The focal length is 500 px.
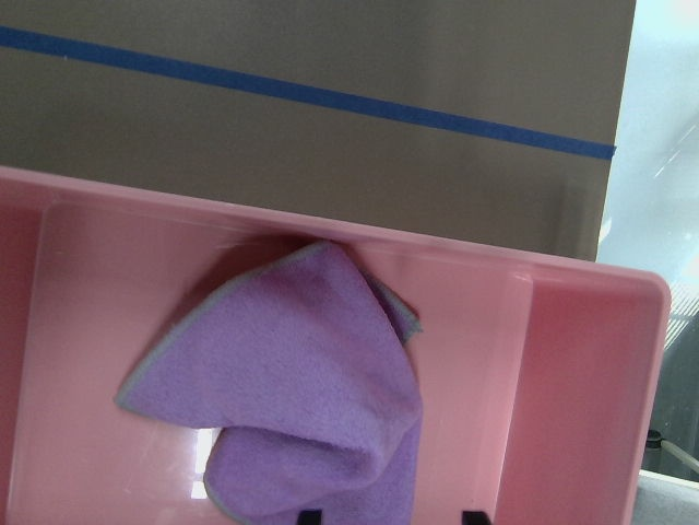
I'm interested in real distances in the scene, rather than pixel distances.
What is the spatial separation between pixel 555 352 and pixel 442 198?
0.119m

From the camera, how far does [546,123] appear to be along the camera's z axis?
33.5 centimetres

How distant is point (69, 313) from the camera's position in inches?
11.04

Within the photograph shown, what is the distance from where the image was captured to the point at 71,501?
11.32 inches

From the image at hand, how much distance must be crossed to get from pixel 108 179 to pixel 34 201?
4.0cm

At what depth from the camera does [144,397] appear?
0.900 feet

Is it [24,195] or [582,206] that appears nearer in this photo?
[24,195]

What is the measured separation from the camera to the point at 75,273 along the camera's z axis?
0.917 ft

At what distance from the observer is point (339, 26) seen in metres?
0.303

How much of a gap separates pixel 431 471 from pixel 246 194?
21.5 centimetres

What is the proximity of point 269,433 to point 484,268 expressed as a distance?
16.8 cm

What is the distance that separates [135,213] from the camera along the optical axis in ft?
0.927

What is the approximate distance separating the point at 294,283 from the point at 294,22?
0.154m

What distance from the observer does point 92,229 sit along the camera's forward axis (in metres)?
0.279

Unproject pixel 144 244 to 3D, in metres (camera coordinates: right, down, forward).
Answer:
(-0.116, -0.009, 0.285)

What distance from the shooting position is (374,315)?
288 millimetres

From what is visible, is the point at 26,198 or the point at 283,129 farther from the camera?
the point at 283,129

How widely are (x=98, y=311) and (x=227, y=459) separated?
11.1 centimetres

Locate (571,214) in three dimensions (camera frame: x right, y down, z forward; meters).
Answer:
(0.150, -0.031, 0.343)

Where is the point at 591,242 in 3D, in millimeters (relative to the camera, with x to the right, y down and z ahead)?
(166, -13, 348)

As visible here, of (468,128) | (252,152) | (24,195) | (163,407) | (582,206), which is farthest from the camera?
(582,206)

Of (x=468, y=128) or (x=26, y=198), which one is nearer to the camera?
(x=26, y=198)

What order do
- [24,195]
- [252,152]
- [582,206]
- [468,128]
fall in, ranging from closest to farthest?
[24,195]
[252,152]
[468,128]
[582,206]
